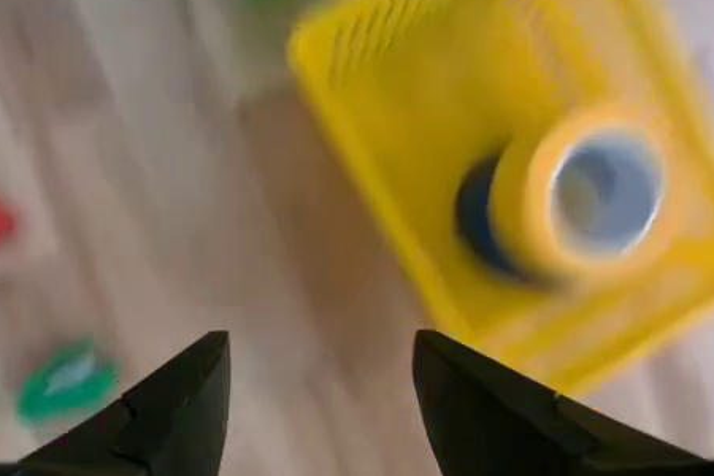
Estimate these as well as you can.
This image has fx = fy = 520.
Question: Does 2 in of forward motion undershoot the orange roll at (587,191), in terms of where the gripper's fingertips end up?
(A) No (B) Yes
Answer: (B)

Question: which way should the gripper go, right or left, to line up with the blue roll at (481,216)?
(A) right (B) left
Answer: (A)

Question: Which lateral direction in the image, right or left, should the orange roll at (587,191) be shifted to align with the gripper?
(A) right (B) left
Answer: (B)

